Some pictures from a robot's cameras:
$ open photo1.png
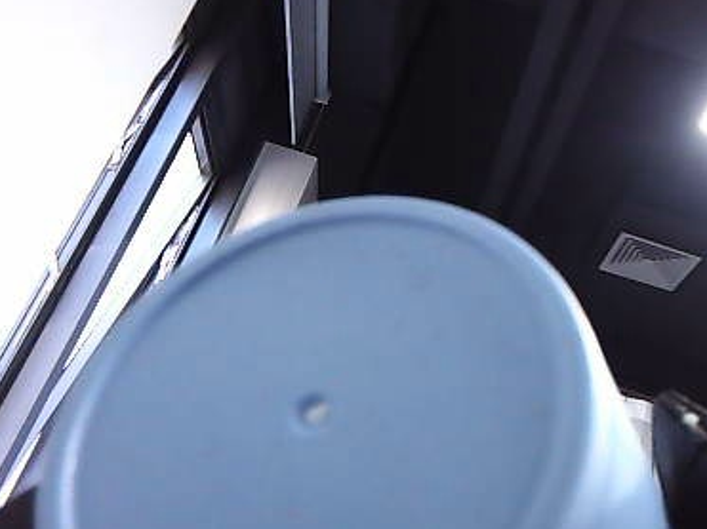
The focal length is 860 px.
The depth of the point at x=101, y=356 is 9.8 centimetres.
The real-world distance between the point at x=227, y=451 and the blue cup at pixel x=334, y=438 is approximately 1.1 centimetres.
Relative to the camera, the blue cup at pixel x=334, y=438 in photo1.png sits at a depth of 8.7 centimetres.
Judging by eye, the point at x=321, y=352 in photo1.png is 9.4 centimetres from the camera.
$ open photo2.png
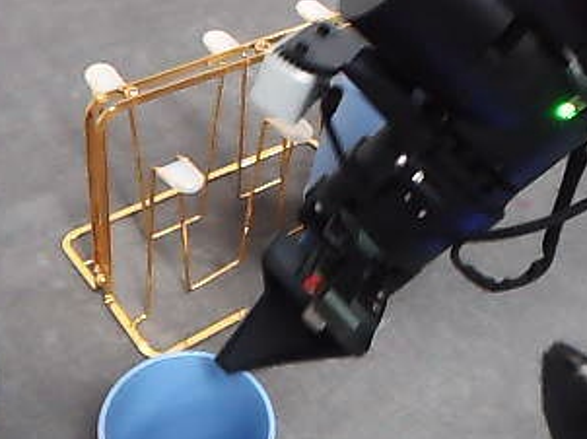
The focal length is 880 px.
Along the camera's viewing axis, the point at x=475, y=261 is 65.9 centimetres out.
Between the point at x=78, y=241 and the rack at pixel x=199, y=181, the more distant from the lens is the point at x=78, y=241.
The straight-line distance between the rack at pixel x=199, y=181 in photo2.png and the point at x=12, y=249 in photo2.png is 20.5 centimetres.
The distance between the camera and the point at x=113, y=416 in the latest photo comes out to 43.2 centimetres.
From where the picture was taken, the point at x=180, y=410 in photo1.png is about 9.3 centimetres away.
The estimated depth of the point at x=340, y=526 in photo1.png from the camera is 8.1 centimetres.
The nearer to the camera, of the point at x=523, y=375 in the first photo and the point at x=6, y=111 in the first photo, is the point at x=523, y=375 in the first photo.
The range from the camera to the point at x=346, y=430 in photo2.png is 55.0 centimetres.
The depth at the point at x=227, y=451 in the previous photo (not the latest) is 8.9 centimetres.
